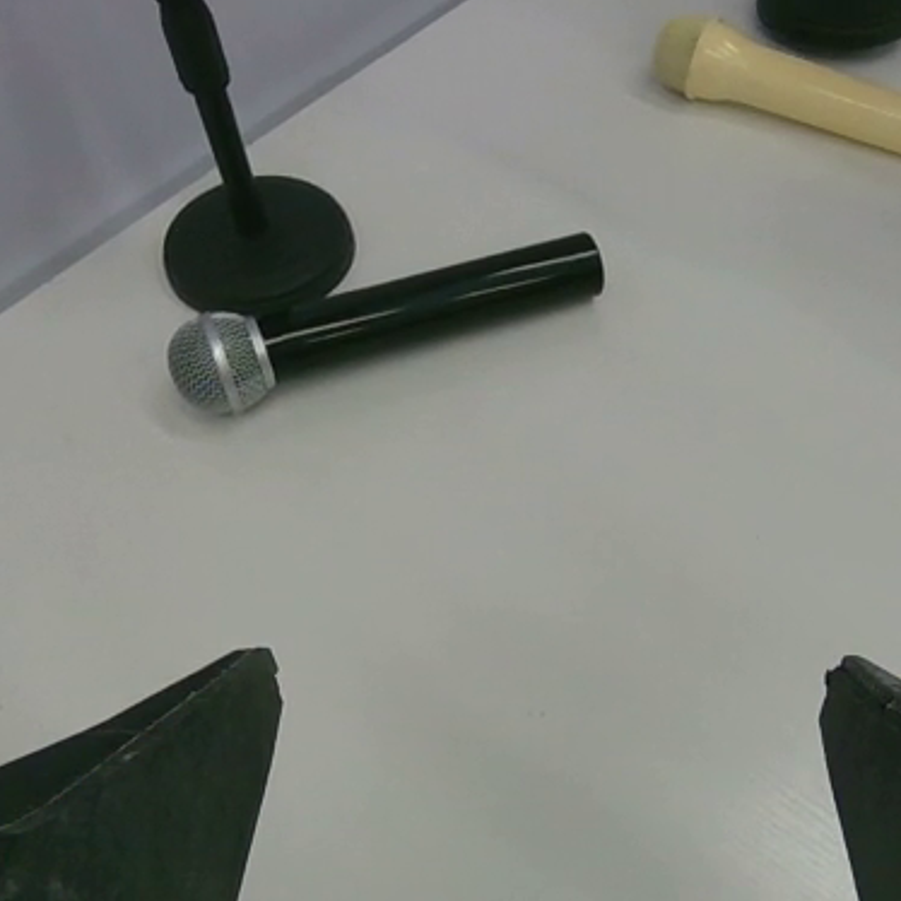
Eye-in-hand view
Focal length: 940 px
Prompt: If this photo were flipped horizontally, which side of the cream microphone would the silver grille appear on, left or right?
Response: Right

Prompt: To tow the cream microphone closer to the centre of the photo, which side of it should the rope be tied to, left or right?
Response: Left

Prompt: With the least rotation, the arm should get the silver grille off the edge of the image. Should the camera yaw right or left?
Response: Right

